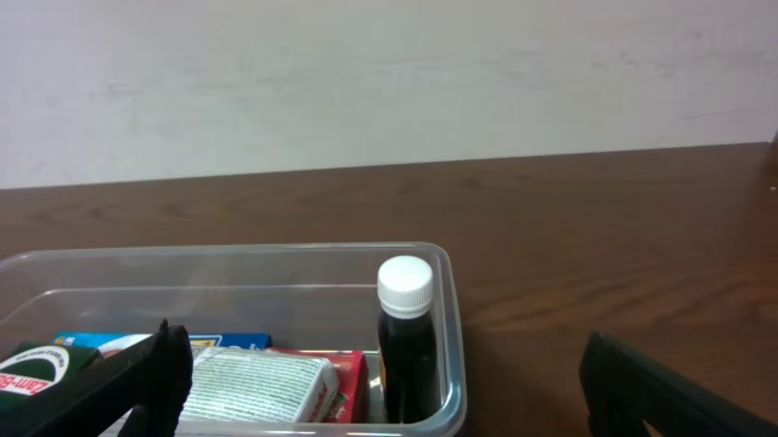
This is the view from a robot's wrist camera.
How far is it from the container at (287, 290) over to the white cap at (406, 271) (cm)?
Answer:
about 11.6 centimeters
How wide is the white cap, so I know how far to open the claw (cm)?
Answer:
about 2.6 centimeters
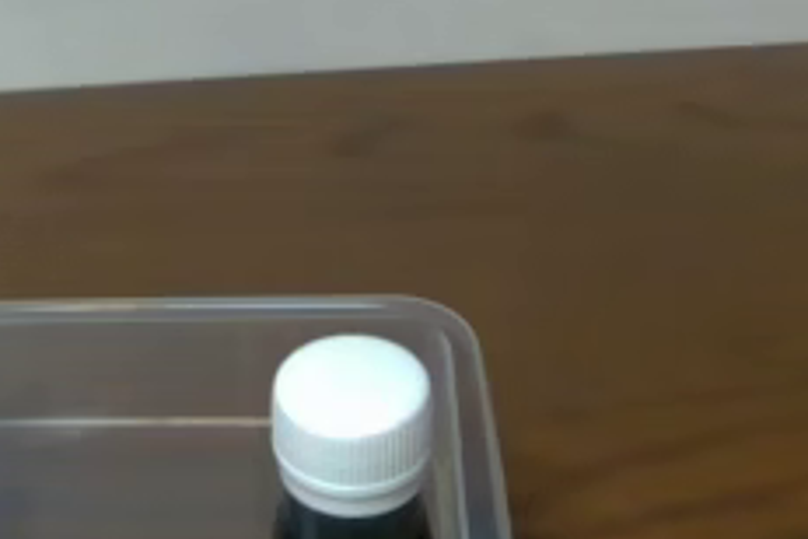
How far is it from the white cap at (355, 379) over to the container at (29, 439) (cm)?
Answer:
about 11.4 centimeters
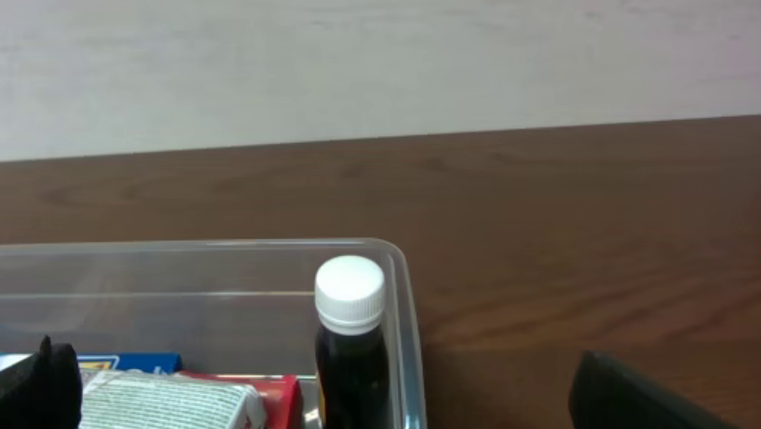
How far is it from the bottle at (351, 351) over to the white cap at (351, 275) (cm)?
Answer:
about 3.1 centimeters
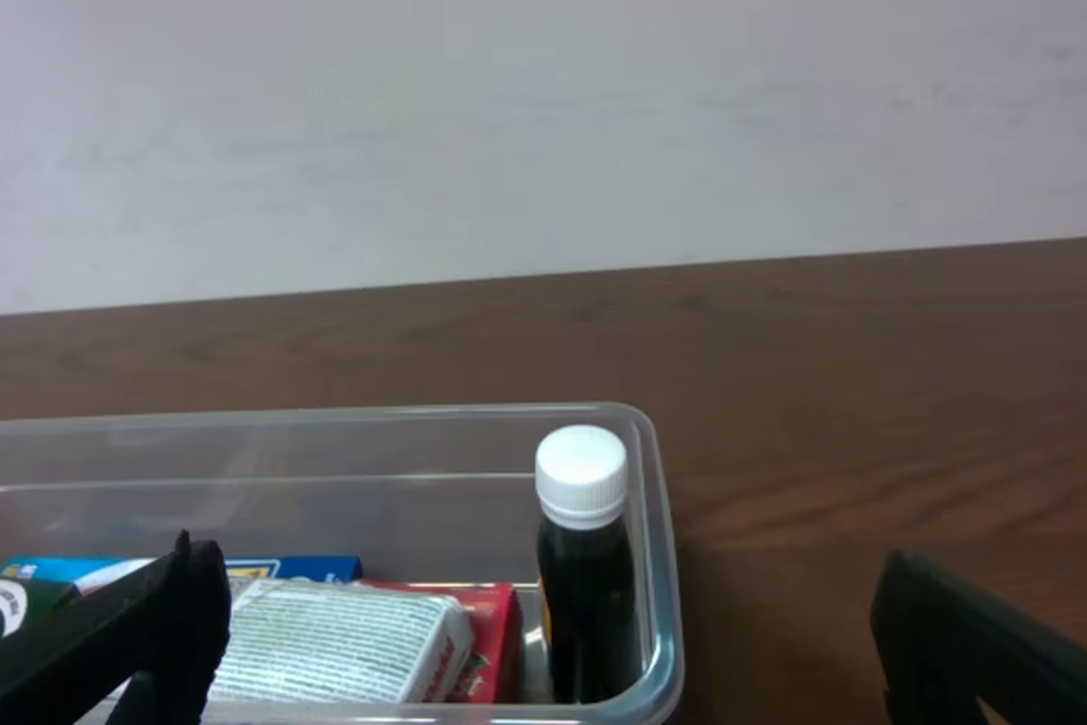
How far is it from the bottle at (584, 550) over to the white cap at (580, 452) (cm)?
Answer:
about 3.0 centimeters
